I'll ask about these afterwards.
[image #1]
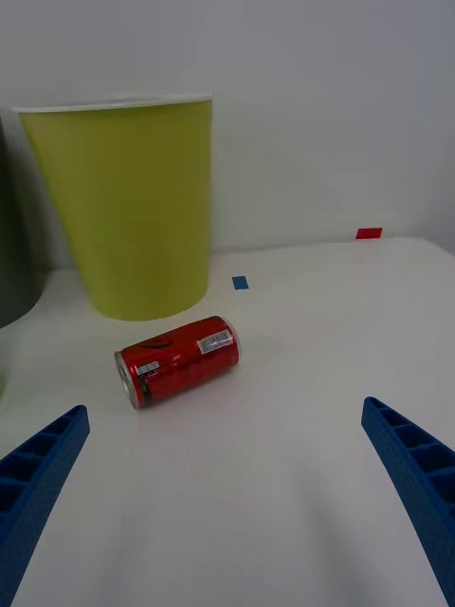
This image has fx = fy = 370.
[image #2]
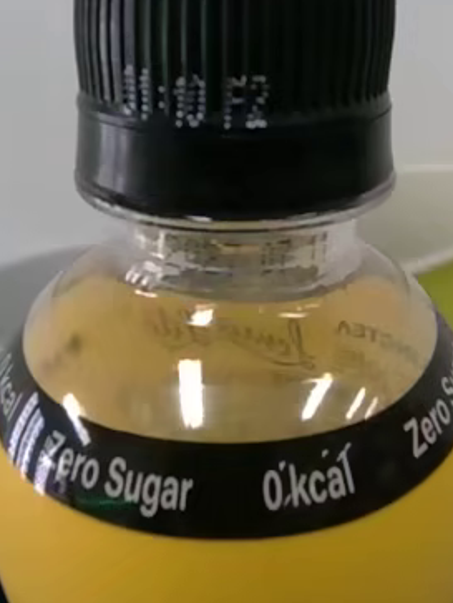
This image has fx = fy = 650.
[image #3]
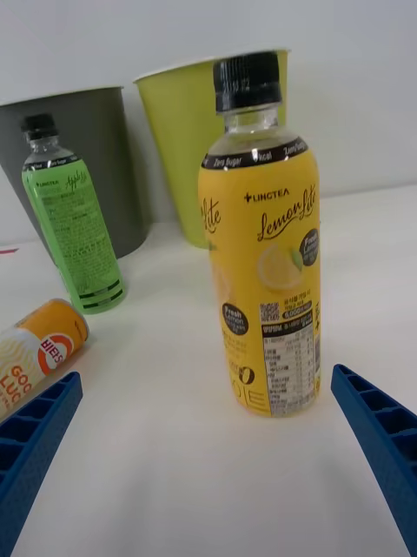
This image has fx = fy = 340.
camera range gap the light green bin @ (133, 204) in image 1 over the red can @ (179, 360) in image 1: 0.050 metres.
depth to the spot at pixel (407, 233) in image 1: 0.643 metres.
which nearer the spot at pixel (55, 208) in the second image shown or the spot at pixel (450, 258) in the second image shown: The spot at pixel (450, 258) in the second image shown.
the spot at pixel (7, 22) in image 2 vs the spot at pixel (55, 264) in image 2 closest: The spot at pixel (7, 22) in image 2.
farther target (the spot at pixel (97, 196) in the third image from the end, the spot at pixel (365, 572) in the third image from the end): The spot at pixel (97, 196) in the third image from the end.
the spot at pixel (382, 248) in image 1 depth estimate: 0.600 metres.
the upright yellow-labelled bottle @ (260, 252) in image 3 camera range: 0.167 metres.
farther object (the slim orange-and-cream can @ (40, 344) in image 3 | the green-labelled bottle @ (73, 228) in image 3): The green-labelled bottle.
